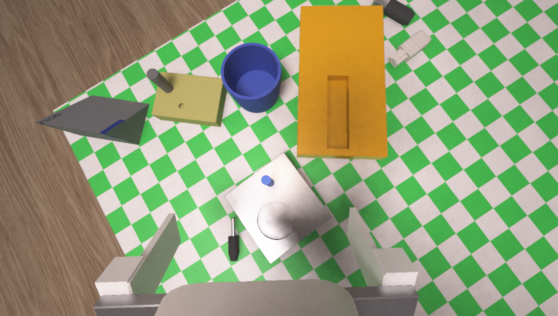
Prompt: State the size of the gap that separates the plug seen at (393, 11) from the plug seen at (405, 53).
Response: 14 millimetres.

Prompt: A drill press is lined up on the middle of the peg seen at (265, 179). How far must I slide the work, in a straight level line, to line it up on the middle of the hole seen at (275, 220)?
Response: 35 millimetres.

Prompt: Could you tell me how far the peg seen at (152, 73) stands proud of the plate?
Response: 31 millimetres.

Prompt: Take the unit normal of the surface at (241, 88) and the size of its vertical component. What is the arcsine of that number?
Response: 90°.

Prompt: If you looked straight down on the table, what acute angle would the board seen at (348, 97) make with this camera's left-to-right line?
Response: 88°.

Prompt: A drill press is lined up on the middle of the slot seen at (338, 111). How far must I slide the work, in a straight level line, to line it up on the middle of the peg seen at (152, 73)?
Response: 176 millimetres.

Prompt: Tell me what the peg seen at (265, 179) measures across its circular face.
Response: 8 millimetres.

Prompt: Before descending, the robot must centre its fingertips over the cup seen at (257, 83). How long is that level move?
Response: 131 millimetres.

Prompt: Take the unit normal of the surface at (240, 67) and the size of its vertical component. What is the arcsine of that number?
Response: 5°.

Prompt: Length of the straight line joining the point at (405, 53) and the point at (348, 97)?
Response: 79 millimetres.

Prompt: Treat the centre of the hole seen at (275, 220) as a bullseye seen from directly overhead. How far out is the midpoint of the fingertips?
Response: 6 millimetres.

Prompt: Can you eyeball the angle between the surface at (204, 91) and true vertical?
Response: 90°.

